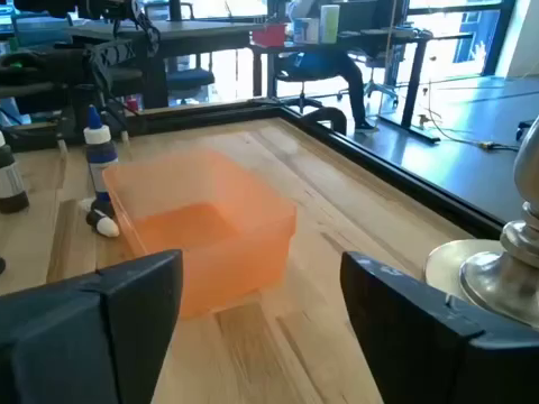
(1) Say whether the arm needs to shift left or right to align with the bottle at x=102, y=156.
Solution: left
(2) from the fingertips, is the orange box at x=194, y=205 under 20 inches away
Solution: yes
(3) With 9.4 inches more along my pointing direction, would I still be short of the bottle at x=102, y=156?
Solution: yes
